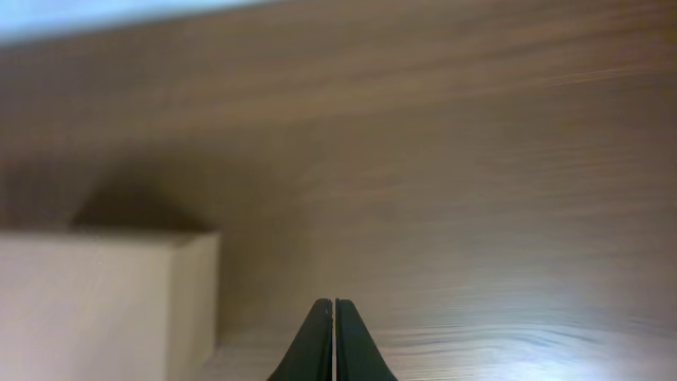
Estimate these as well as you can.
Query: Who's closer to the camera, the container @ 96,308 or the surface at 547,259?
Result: It's the container @ 96,308.
